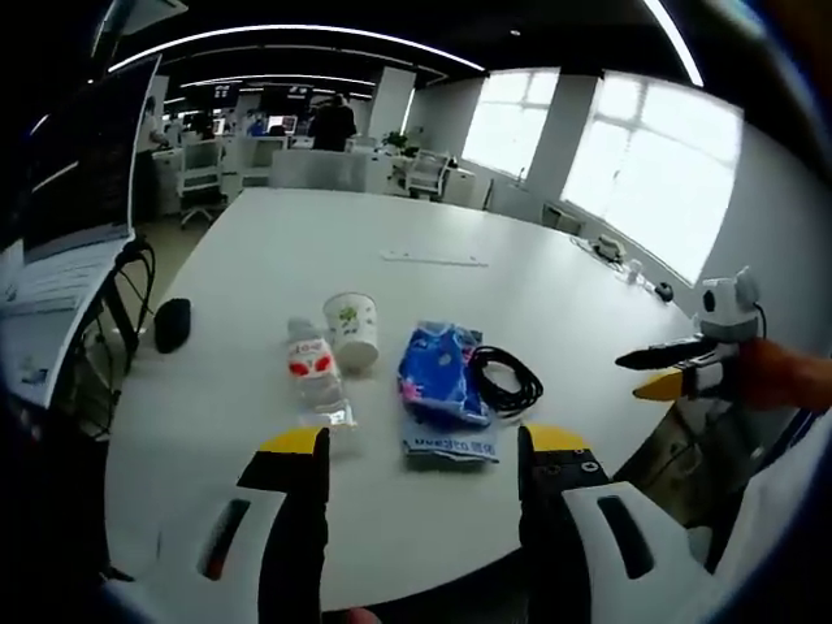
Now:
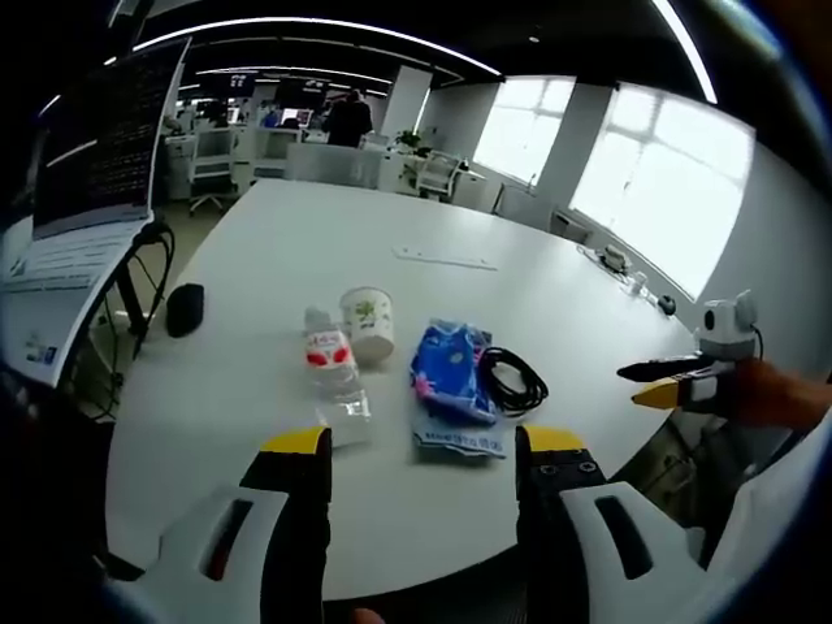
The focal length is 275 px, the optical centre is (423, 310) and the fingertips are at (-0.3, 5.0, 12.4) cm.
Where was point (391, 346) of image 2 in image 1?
[376, 351]
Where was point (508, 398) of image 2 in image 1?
[502, 398]
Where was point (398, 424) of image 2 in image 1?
[386, 431]
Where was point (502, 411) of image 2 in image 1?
[496, 412]
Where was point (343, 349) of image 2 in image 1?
[325, 357]
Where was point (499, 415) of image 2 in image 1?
[493, 416]
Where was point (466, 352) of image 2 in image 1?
[454, 354]
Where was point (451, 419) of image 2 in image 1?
[441, 424]
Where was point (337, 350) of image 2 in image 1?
[319, 358]
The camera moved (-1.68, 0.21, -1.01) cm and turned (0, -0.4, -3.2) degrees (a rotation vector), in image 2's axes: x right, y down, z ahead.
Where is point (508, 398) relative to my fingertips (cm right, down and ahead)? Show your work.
Same point in image 1: (502, 398)
Lens distortion: too large to triangulate
Depth by eye ≈ 33.3 cm
Right of the camera ≈ 11.1 cm
Down from the camera ≈ 11.5 cm
Offset = (right, down, depth) - fingertips = (11.1, 11.5, 33.3) - (-0.3, 5.0, 12.4) = (11.4, 6.5, 20.9) cm
If I closed now, would that point be between the fingertips? no
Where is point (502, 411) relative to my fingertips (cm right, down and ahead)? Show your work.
Same point in image 1: (496, 412)
Lens distortion: too large to triangulate
Depth by eye ≈ 32.7 cm
Right of the camera ≈ 10.1 cm
Down from the camera ≈ 13.0 cm
Offset = (right, down, depth) - fingertips = (10.1, 13.0, 32.7) - (-0.3, 5.0, 12.4) = (10.4, 8.0, 20.3) cm
If I closed now, would that point be between the fingertips? no
